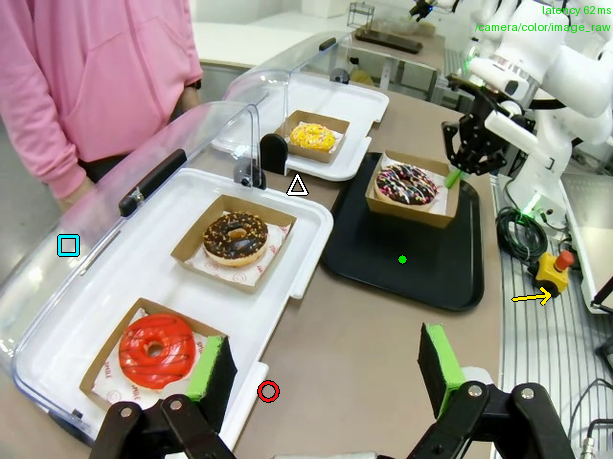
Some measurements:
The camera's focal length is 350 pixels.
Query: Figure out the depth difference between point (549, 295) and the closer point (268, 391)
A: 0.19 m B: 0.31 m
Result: B
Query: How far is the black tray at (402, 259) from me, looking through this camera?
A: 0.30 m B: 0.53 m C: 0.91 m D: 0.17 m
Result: B
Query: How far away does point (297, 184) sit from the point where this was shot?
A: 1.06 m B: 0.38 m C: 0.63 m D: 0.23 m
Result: C
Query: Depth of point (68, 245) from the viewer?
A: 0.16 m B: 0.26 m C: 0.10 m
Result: B
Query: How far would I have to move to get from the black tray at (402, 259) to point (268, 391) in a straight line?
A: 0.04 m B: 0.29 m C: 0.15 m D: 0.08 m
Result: B
